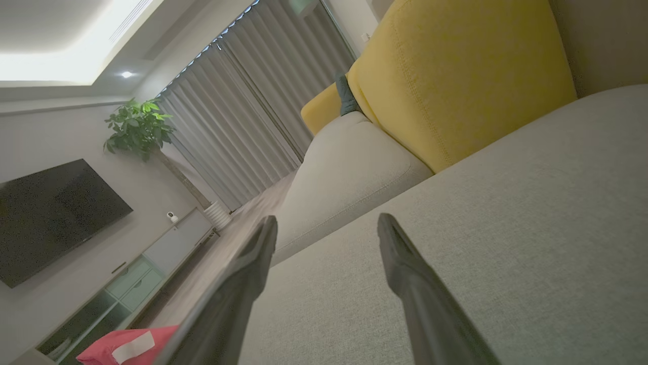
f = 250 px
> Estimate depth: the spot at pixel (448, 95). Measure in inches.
That's 19.5 inches.
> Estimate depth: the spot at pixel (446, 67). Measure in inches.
That's 18.6 inches.
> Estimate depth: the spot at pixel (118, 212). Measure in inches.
That's 102.2 inches.
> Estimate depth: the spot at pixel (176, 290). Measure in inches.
That's 95.9 inches.
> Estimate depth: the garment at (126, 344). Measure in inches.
That's 14.6 inches.
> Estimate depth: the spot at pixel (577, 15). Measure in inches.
That's 16.2 inches.
